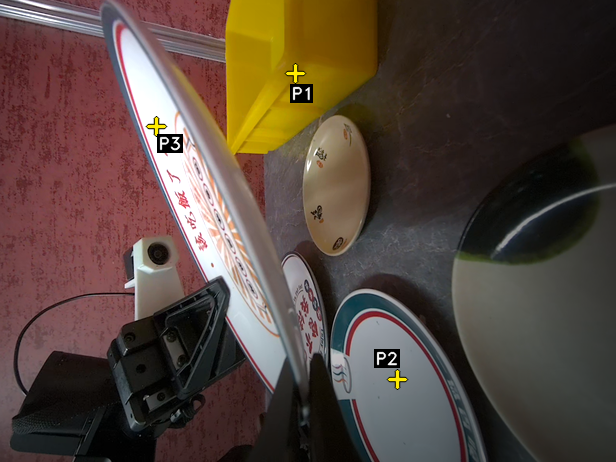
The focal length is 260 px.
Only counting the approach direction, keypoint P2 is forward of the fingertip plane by 86 mm.
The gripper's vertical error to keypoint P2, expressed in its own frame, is 134 mm down.
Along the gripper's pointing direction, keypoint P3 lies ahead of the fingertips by 91 mm.
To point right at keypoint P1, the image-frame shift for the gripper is up.
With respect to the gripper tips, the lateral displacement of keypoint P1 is 1 mm to the left.
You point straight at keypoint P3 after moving 77 mm to the left and 65 mm up.
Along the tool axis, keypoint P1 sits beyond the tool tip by 198 mm.
